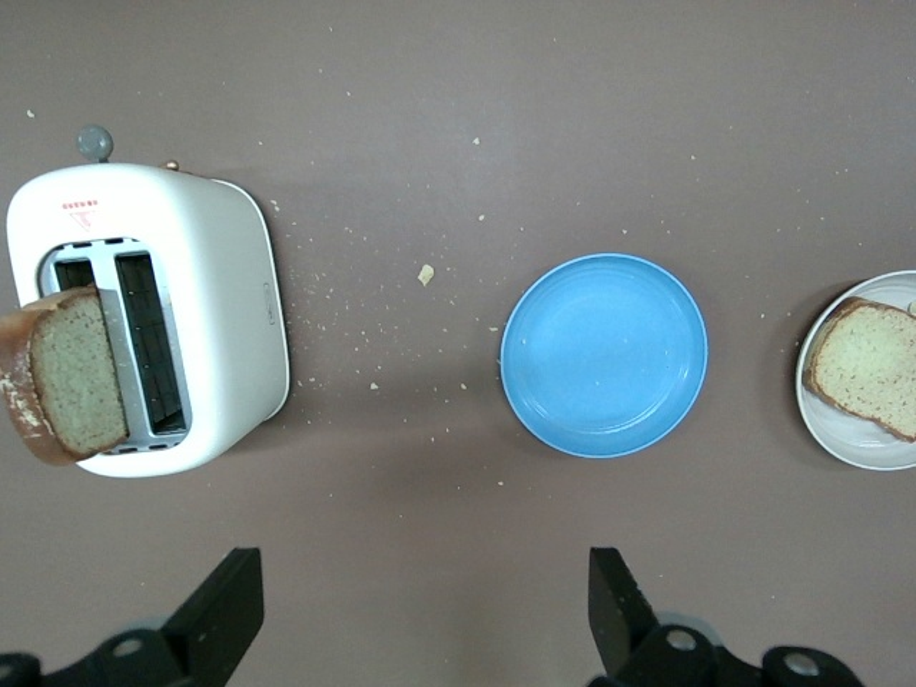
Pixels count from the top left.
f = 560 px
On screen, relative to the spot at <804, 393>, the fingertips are lower.
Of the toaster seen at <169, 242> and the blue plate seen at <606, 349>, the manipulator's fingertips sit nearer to the toaster.
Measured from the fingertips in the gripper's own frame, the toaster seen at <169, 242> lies 0.19 m to the left, 0.12 m up and 0.22 m forward.
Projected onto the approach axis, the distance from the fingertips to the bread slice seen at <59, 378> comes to 0.17 m.
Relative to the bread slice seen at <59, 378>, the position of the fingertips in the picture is lower.
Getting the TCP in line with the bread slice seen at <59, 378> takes 0.24 m to the left and 0.03 m up.
